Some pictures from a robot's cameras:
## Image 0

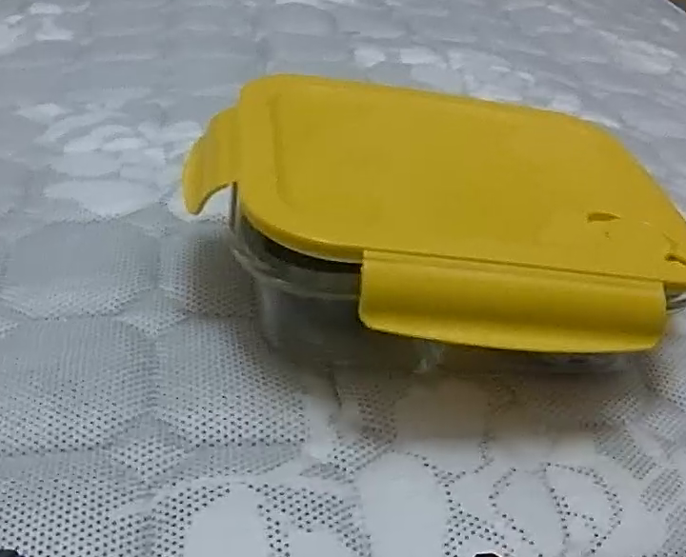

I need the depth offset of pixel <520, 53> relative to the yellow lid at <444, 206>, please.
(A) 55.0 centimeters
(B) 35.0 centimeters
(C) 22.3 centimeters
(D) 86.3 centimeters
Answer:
(B)
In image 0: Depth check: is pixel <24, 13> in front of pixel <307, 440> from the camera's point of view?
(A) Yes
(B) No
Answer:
(B)
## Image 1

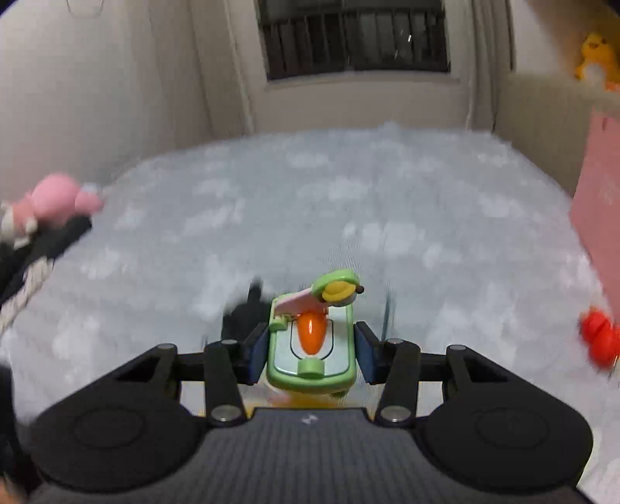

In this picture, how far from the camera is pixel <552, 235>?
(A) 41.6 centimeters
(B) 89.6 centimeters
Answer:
(A)
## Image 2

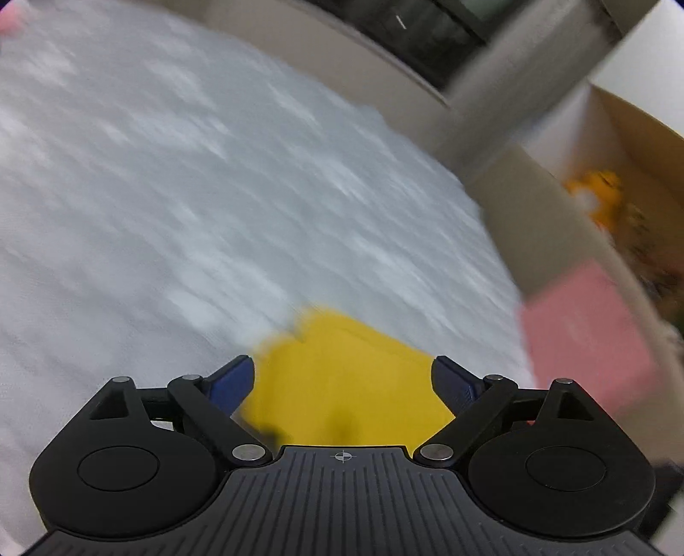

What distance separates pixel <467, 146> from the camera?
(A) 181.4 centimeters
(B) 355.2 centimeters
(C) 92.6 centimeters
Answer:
(A)
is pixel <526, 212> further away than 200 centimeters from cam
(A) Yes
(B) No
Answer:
(B)
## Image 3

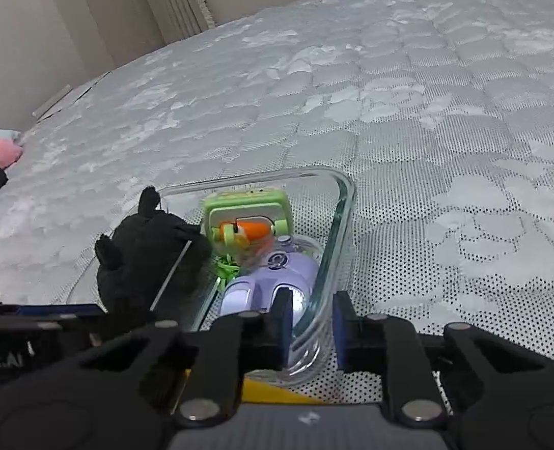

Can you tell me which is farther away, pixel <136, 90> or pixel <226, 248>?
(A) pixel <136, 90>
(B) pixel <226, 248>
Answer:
(A)
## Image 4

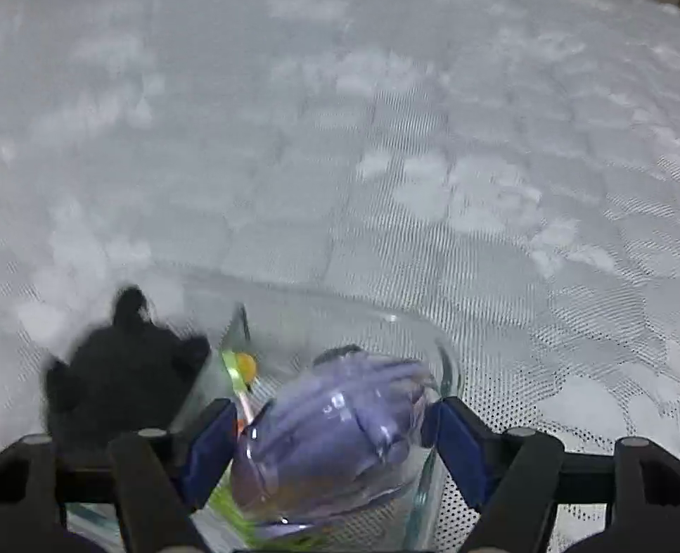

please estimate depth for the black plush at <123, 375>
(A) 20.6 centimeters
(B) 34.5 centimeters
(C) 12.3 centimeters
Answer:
(A)
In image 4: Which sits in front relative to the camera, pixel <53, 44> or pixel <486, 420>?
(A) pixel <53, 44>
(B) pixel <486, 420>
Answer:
(B)
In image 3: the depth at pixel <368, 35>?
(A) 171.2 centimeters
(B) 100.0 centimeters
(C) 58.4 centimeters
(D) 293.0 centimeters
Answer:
(C)
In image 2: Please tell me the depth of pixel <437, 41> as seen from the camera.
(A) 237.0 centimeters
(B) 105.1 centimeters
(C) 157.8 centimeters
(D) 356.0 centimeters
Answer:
(C)
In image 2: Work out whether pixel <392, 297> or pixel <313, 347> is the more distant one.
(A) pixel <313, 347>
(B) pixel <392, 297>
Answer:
(B)
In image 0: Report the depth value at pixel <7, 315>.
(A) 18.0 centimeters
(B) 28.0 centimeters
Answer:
(B)
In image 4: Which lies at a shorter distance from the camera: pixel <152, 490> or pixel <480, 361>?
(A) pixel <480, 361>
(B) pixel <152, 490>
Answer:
(B)
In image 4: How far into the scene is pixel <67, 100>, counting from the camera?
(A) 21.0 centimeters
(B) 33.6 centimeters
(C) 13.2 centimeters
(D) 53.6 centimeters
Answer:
(D)
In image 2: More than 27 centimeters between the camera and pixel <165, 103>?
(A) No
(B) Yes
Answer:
(B)
